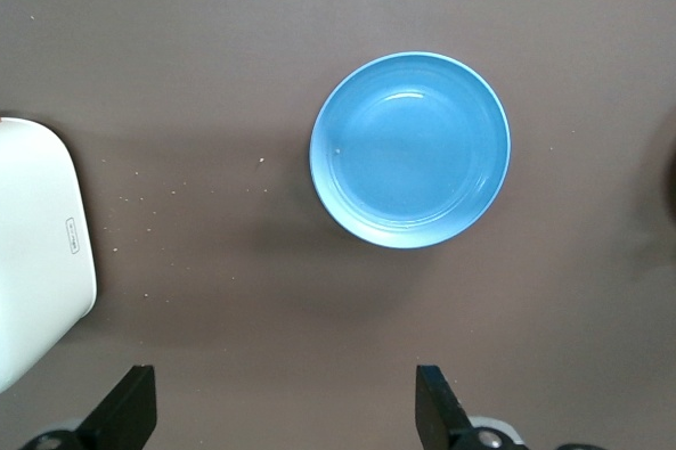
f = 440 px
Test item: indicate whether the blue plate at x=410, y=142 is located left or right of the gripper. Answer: Right.
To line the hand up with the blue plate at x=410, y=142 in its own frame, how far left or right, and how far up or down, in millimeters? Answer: Right 109 millimeters, up 103 millimeters.
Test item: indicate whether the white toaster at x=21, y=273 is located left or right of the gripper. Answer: Left.
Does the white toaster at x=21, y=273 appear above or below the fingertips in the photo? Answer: Above.
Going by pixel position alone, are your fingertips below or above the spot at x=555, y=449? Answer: Above.
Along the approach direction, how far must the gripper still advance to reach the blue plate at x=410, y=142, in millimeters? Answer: Roughly 301 millimeters.
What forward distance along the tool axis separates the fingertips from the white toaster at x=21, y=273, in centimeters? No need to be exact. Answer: Roughly 21 centimeters.
